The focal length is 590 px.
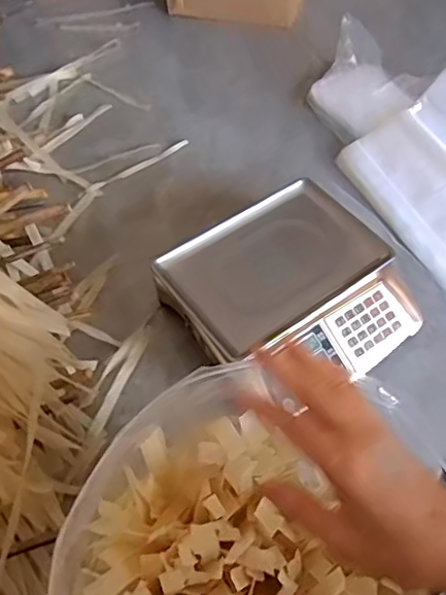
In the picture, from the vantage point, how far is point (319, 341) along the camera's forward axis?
0.920 meters

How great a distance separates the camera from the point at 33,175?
1218 millimetres

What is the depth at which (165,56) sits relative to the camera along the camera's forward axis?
5.256ft

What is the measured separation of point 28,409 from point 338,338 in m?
0.460

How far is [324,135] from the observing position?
1.268 meters

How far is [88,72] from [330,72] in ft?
1.909

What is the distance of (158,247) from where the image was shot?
4.142ft

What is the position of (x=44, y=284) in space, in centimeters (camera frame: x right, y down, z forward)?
(-26.7, -1.9, 94.7)

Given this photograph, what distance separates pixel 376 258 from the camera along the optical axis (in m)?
0.953

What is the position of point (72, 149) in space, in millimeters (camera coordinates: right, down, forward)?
(-318, -320, 1339)

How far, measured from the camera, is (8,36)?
1.814 m

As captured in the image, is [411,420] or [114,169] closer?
[411,420]

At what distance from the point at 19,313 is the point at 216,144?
2.670 ft

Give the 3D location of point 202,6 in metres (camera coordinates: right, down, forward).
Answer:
(-0.046, -0.768, 1.601)

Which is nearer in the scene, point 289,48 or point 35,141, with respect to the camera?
point 35,141

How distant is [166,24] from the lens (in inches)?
65.09

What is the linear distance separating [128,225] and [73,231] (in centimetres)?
10.7

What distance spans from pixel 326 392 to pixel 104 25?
150.3 cm

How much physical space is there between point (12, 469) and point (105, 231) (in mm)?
564

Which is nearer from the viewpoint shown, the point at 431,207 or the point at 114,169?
the point at 431,207

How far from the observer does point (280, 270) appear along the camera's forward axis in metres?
0.981

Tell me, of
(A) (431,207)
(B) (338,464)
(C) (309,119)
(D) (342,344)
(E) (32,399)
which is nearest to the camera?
(B) (338,464)

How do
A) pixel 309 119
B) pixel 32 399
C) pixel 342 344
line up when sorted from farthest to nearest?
pixel 309 119 → pixel 342 344 → pixel 32 399
